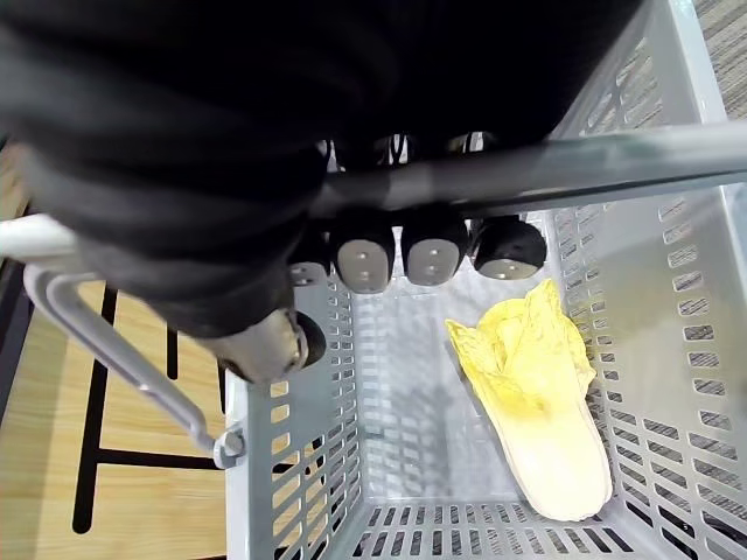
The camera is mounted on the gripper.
Question: Camera-to-cabbage range? Round it.
Answer: 10 in.

Question: 5 in: is the cabbage wider than that? Write 1 for yes and 0 for no.
Answer: 0

